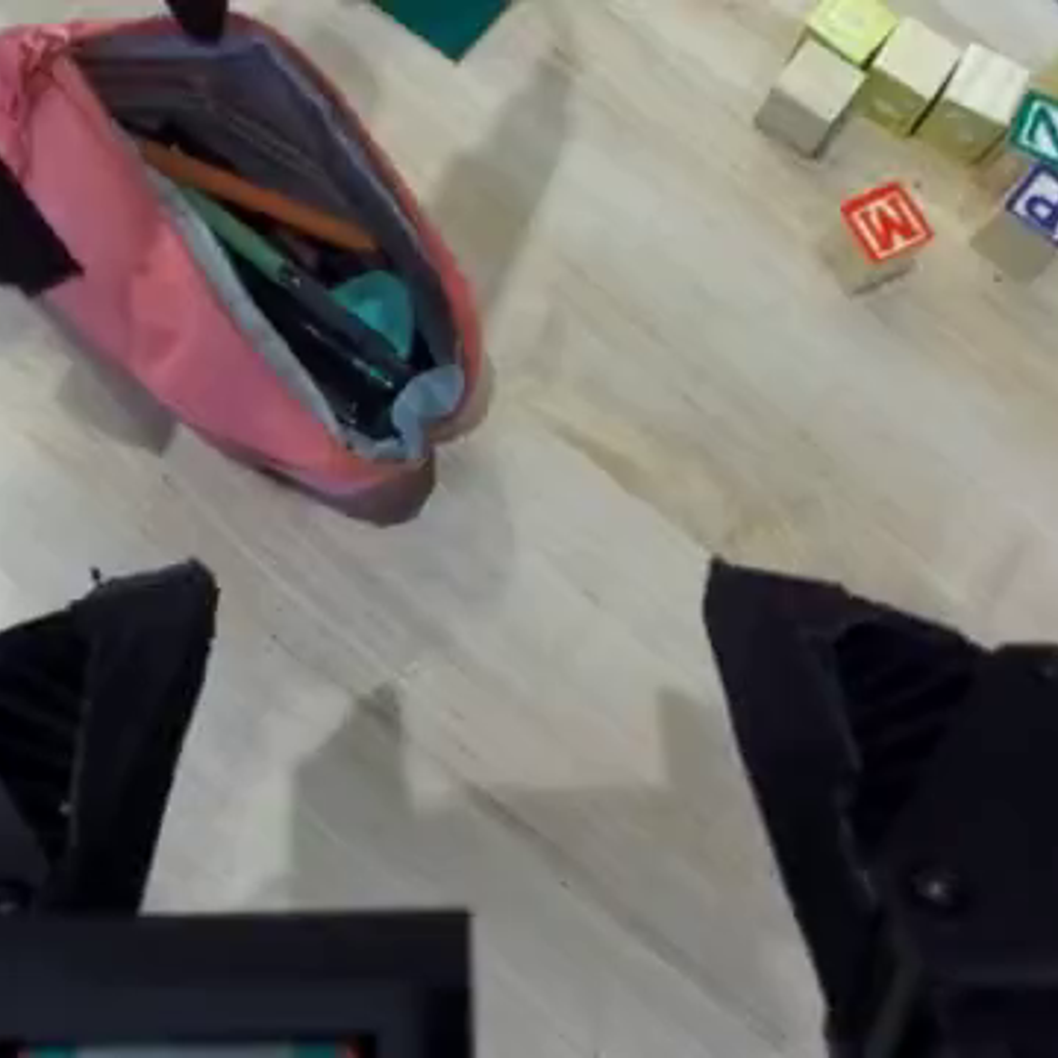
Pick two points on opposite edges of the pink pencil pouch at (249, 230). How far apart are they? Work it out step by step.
Real size ≈ 12.6 cm
Edges: (115, 365), (358, 122)
Size in the image = sqrt((358 - 115)^2 + (365 - 122)^2) = 344 px
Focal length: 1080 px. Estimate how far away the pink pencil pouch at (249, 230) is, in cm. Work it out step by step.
Depth = focal length * real size / size in the image = 1080 * 12.6 / 344 = 39.6 cm
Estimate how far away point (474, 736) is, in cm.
41.7
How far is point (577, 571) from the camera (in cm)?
43.3
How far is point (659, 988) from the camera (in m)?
0.399
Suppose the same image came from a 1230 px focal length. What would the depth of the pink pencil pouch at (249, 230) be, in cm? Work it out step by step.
Depth = focal length * real size / size in the image = 1230 * 12.6 / 344 = 45.1 cm
